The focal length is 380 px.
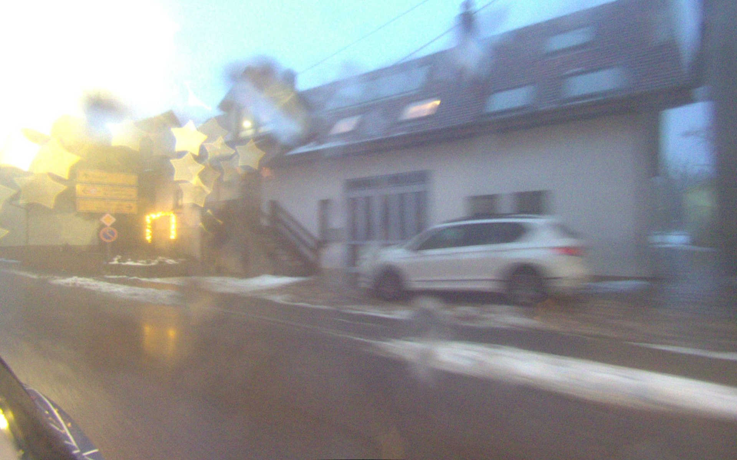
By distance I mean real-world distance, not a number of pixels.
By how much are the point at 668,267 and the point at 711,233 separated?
23.9 ft

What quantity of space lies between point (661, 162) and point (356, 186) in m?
7.61

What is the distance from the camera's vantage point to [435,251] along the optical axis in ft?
25.4

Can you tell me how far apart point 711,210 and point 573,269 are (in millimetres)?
10607

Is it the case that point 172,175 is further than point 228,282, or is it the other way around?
point 172,175

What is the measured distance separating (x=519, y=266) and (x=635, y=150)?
393cm

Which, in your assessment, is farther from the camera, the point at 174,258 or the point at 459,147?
the point at 174,258

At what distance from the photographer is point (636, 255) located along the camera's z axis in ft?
26.7

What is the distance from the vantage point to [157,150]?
21.0m

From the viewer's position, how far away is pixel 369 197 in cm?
1173

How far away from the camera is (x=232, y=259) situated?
14412 millimetres

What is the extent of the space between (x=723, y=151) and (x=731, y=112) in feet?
4.41

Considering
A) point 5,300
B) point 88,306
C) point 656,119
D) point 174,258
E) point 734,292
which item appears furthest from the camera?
point 174,258

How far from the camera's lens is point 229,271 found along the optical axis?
1448cm

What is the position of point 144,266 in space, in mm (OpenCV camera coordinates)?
(-8042, 1359, 14129)

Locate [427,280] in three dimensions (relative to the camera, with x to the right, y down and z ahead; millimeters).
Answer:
(1310, 1035, 7793)

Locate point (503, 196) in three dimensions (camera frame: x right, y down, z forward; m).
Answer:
(3.54, -0.80, 9.62)

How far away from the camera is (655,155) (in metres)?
7.96

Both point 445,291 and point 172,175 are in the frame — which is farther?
point 172,175

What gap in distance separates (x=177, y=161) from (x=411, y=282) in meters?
14.0

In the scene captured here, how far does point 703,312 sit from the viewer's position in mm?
5905

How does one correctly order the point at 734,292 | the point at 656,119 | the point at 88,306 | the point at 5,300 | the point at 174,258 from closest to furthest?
1. the point at 734,292
2. the point at 656,119
3. the point at 88,306
4. the point at 5,300
5. the point at 174,258

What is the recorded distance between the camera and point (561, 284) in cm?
668
